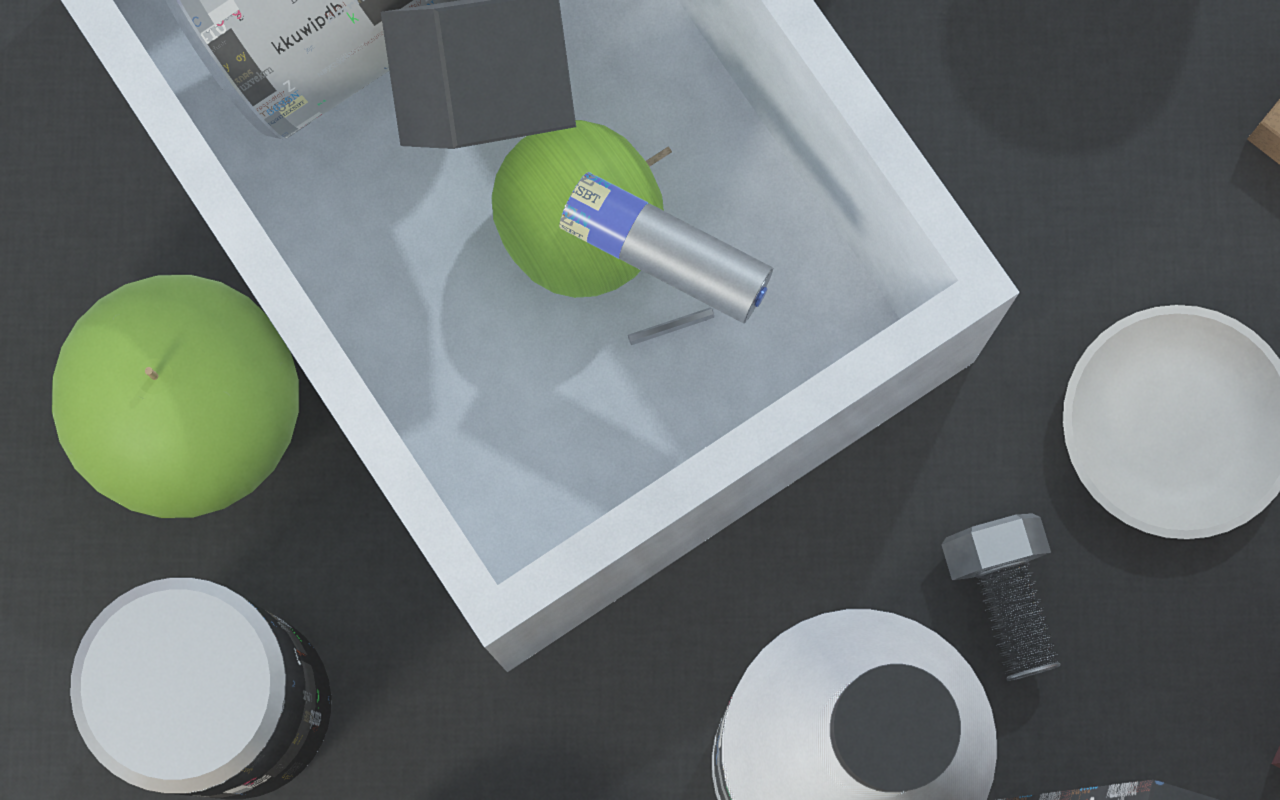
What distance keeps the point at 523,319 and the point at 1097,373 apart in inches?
8.09

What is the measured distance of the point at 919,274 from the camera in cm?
86.1

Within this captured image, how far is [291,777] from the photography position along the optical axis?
0.90 meters

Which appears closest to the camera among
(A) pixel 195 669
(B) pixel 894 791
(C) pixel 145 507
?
(B) pixel 894 791

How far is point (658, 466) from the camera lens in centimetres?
92.5

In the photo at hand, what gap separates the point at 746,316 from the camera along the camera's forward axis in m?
0.85

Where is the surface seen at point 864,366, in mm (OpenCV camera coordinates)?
(70, -10, 811)

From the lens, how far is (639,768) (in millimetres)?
910

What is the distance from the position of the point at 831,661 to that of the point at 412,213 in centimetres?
31.1

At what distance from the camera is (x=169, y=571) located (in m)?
0.92

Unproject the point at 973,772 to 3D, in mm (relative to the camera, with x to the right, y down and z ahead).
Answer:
(91, 101, 707)

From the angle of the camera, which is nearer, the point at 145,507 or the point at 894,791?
the point at 894,791

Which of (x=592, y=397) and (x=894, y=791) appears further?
(x=592, y=397)

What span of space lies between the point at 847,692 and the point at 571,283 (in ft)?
1.01

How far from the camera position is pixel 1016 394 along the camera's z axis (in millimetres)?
931

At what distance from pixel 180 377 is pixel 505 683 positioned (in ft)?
0.53

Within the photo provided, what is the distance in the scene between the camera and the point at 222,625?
79.7cm
